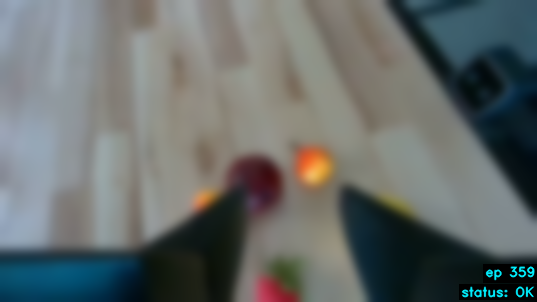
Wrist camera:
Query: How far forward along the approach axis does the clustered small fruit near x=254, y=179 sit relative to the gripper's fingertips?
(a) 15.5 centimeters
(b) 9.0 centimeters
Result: b
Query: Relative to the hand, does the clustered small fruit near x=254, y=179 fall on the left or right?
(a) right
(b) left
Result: b
